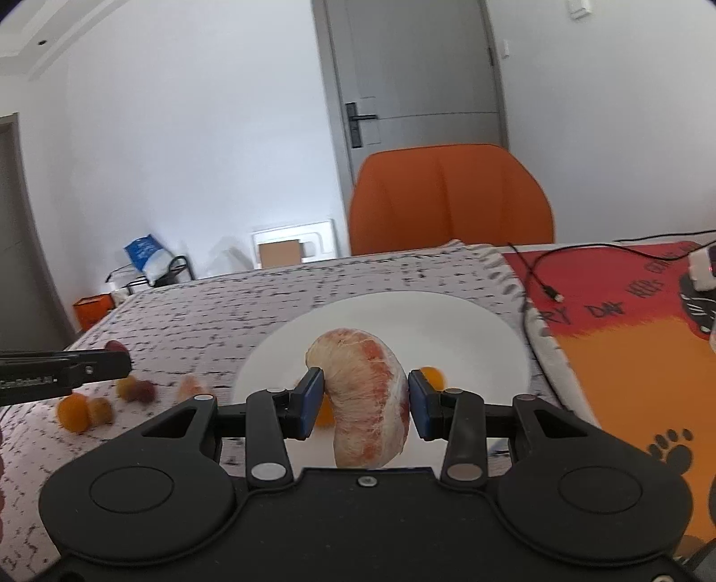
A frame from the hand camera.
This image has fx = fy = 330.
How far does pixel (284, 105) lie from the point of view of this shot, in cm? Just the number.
145.4
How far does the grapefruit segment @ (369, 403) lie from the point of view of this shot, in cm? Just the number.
12.0
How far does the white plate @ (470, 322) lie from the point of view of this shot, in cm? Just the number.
25.9
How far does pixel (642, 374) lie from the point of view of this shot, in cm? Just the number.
20.4
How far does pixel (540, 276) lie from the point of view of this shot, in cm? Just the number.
38.8
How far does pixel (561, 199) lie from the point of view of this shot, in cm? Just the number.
107.9
